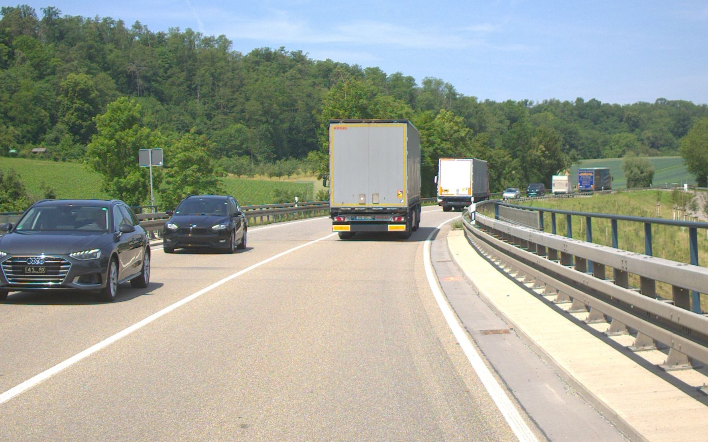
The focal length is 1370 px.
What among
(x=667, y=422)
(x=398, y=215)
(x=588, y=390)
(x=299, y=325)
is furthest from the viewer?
(x=398, y=215)

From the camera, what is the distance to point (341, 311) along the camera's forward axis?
1812 centimetres

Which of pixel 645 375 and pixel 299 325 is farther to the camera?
pixel 299 325

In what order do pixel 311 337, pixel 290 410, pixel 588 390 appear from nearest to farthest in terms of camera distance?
pixel 290 410 → pixel 588 390 → pixel 311 337

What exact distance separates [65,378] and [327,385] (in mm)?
2219

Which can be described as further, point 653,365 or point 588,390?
point 653,365

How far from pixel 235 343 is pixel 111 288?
6.11 meters

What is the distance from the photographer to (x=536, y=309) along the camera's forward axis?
17227 mm

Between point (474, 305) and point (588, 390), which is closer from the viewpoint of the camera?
point (588, 390)

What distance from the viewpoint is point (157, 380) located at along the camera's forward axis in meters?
11.3

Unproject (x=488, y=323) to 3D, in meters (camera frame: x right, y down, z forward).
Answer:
(1.64, 1.24, 16.71)

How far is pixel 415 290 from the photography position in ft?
72.4

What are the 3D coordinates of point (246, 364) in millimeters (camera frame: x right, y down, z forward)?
(-979, 1299, 12474)

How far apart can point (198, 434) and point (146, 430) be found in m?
0.39

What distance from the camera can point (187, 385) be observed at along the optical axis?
11057 mm

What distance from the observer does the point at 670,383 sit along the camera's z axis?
10288 millimetres

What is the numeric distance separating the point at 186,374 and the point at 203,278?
13.0 metres

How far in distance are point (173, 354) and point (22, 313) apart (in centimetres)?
497

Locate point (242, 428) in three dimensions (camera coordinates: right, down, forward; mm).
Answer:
(-741, 1372, 9080)

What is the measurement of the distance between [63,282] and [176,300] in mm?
1640

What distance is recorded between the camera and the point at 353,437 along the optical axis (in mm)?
8771

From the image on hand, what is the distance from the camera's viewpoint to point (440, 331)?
15759 mm

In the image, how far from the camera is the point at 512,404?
33.6ft
